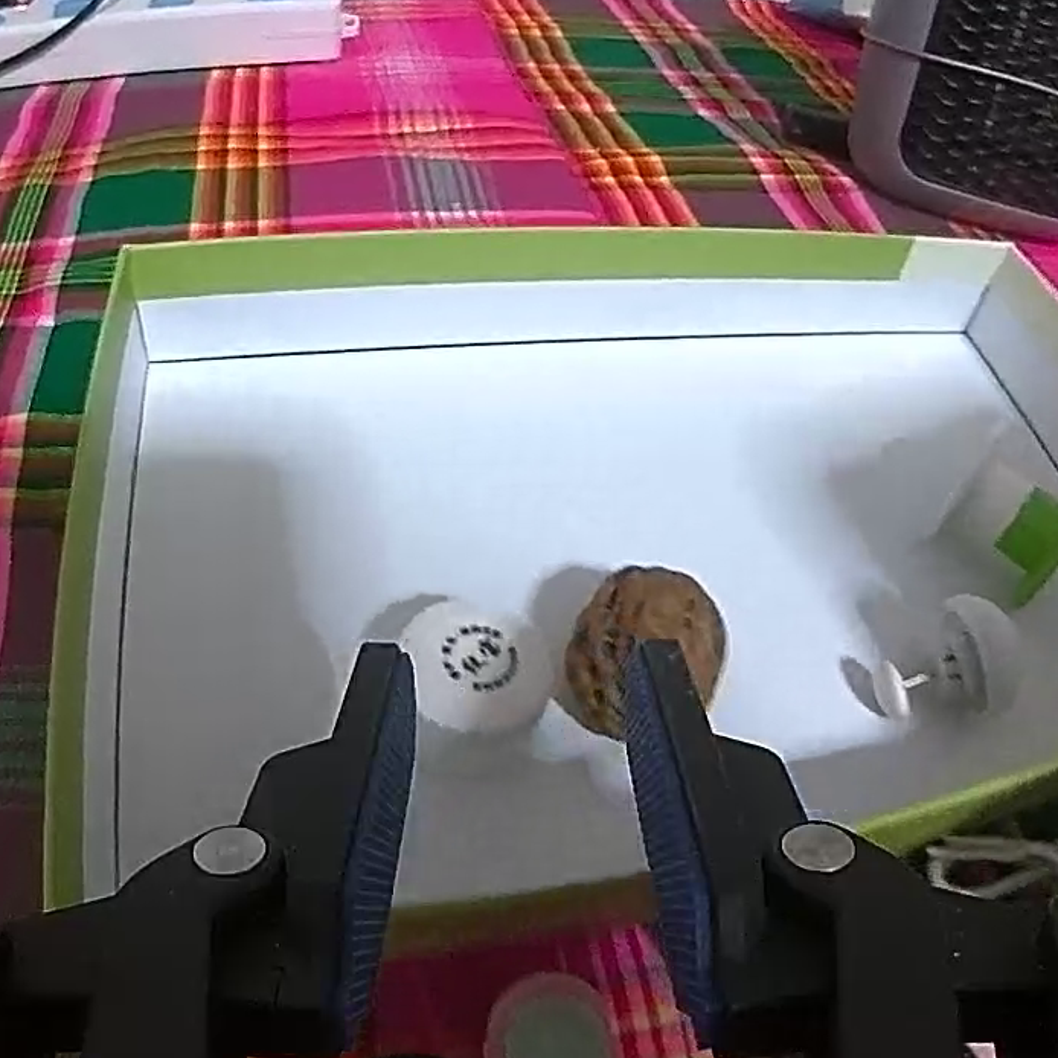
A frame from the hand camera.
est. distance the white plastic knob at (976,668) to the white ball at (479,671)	93 millimetres
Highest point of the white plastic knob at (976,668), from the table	23 millimetres
